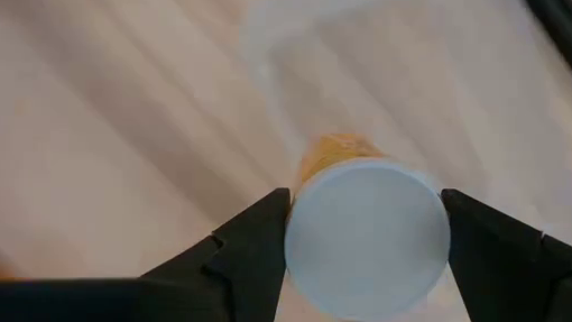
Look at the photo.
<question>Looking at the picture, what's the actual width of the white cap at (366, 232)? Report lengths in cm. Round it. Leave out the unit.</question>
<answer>5</answer>
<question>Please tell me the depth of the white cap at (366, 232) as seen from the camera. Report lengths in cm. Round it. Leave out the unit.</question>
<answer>9</answer>
